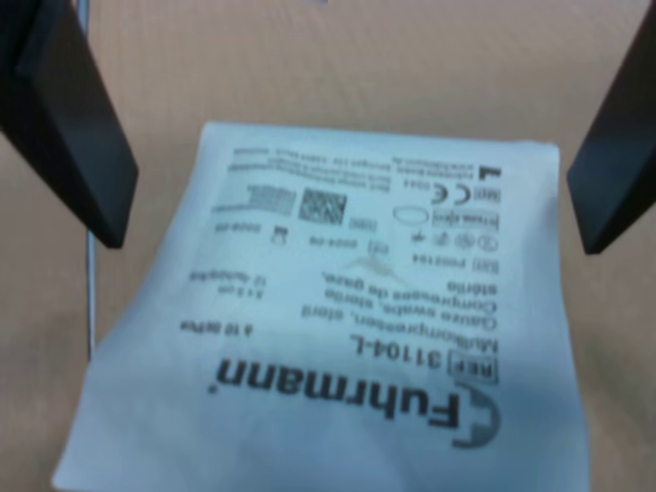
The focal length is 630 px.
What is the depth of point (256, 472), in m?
0.08
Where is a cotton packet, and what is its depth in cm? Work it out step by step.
Pixel: (338, 338)
Opposite edges: (130, 306), (563, 306)
Span in the image = 563 - 130 = 433 px
True span ≈ 7.2 cm
Depth = focal length · true span / span in the image = 630 · 7.2 / 433 = 10.5 cm
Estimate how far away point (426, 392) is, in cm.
9.2
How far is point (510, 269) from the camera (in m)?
0.11
